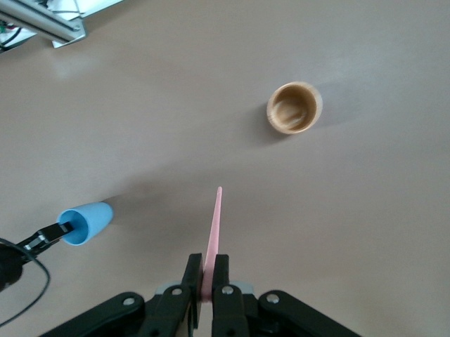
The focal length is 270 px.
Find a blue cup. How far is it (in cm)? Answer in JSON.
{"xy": [88, 219], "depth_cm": 55.4}
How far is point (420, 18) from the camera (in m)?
0.498
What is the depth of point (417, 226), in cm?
55.1
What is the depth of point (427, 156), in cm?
52.9
